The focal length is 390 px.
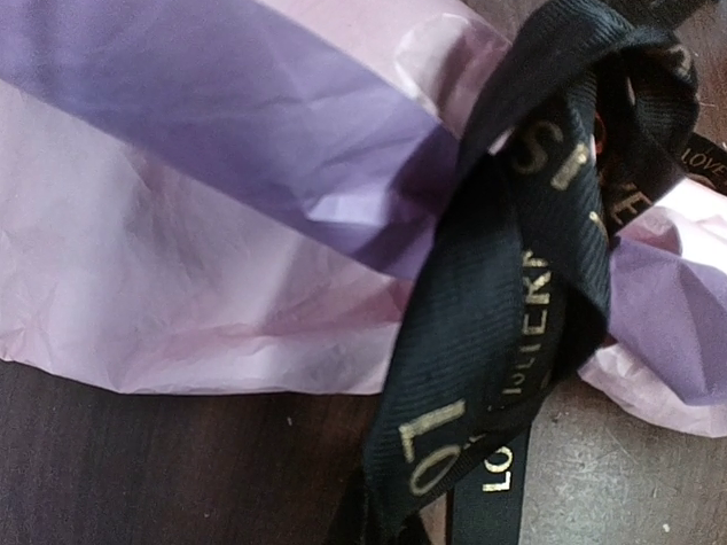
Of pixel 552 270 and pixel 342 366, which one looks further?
pixel 342 366

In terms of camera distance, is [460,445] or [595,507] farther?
[595,507]

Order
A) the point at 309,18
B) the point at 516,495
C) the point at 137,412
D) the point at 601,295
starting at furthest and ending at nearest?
1. the point at 137,412
2. the point at 516,495
3. the point at 309,18
4. the point at 601,295

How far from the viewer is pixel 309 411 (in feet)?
0.438

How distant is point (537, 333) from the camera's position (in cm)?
5.9

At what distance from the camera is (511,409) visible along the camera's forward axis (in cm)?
6.9

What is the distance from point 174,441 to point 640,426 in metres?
0.187

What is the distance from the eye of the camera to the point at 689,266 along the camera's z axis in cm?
6.0

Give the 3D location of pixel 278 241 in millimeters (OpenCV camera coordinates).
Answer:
(-24, -9, 108)

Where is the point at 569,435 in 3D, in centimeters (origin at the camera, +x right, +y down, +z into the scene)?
(7.6, 6.0, 11.9)

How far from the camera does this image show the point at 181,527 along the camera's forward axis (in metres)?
0.122

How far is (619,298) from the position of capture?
7.3cm

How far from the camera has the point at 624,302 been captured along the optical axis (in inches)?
2.84

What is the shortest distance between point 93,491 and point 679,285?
227 mm

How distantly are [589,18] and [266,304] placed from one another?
10.4 cm

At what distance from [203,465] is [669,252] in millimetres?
166

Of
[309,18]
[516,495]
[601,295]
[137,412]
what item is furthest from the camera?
[137,412]

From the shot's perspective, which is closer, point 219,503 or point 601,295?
point 601,295

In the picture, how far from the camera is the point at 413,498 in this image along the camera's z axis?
66 millimetres

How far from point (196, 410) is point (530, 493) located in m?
0.132

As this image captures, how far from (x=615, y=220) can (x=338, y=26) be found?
8.3 cm

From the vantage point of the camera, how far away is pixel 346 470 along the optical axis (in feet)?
0.411

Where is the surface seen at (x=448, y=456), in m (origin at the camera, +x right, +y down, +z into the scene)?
(0.015, 0.033, 0.063)
